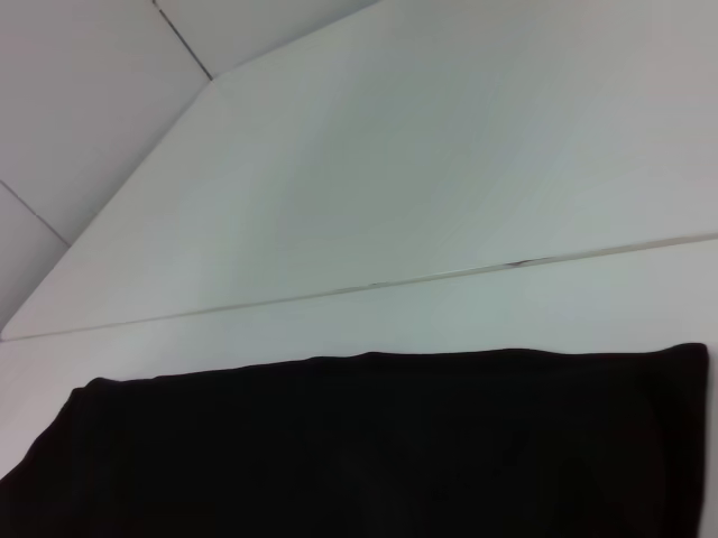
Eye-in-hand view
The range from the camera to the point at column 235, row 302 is 0.59 m.
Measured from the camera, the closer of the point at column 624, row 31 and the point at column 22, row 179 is the point at column 624, row 31.
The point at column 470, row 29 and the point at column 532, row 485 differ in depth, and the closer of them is the point at column 532, row 485.
